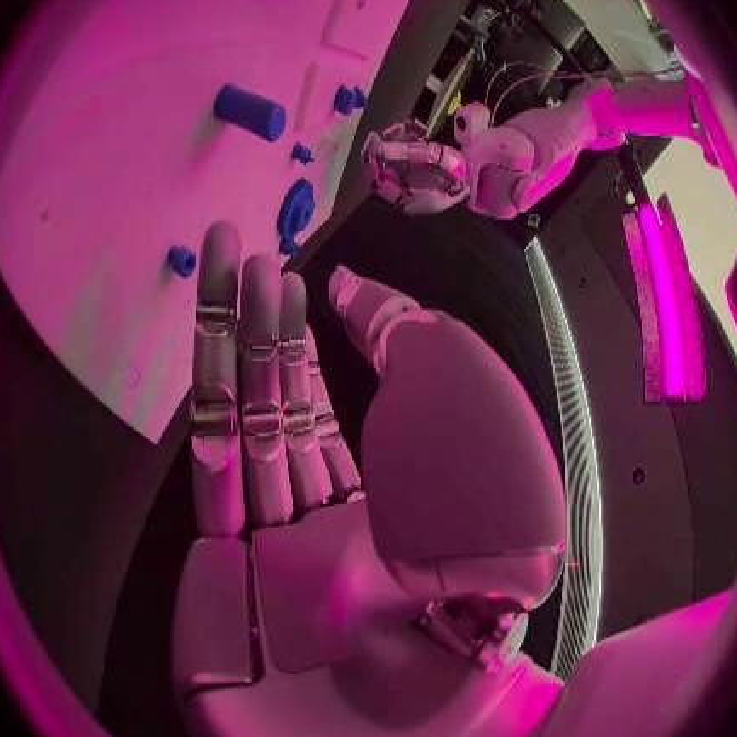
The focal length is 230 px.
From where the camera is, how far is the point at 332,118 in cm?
20.2

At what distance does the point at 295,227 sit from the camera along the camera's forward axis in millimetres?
254

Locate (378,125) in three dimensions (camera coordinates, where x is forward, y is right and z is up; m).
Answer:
(0.366, 0.020, 0.393)

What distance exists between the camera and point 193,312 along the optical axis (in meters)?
0.156

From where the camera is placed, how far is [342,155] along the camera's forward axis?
305 millimetres

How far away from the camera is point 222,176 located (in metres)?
0.116

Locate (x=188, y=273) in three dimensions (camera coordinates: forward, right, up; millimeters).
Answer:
(107, -106, 45)

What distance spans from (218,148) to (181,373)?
0.528 ft

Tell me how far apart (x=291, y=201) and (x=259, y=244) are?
52mm

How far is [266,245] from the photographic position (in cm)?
23.6

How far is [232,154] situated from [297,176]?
0.118 metres

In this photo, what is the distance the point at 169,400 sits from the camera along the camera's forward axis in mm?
172

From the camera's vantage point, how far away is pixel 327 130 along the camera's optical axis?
211mm

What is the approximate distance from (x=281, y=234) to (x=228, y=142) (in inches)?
5.56

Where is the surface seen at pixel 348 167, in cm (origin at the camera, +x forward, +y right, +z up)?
(35.9, -3.8, 29.3)

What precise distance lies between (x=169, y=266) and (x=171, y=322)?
0.041m

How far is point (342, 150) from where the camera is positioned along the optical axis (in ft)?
0.952
